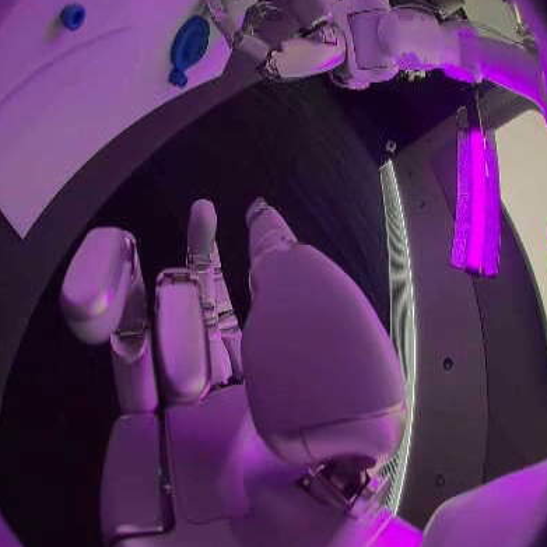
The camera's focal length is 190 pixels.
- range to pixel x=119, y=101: 11.7 cm
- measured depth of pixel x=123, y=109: 13.1 cm
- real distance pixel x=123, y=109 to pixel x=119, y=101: 1.5 cm
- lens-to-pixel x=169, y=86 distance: 17.6 cm
